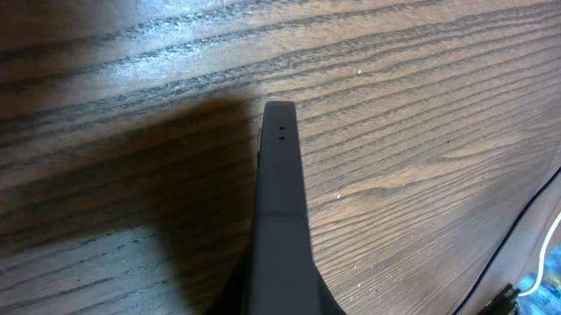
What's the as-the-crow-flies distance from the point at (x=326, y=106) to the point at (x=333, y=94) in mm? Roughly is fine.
Looks like 5 millimetres.
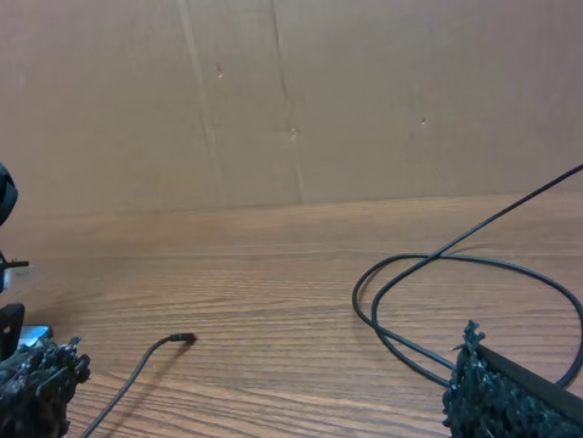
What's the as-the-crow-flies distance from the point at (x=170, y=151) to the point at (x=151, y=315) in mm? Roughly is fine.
Looks like 335 millimetres.
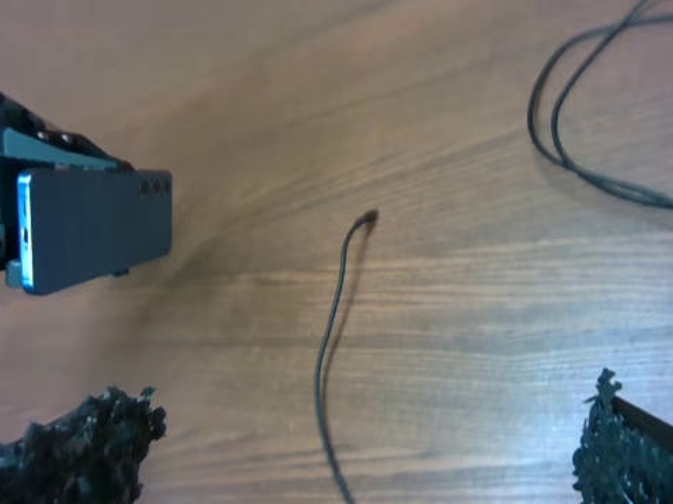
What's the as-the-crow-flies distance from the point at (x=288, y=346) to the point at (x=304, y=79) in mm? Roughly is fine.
Looks like 367 millimetres.
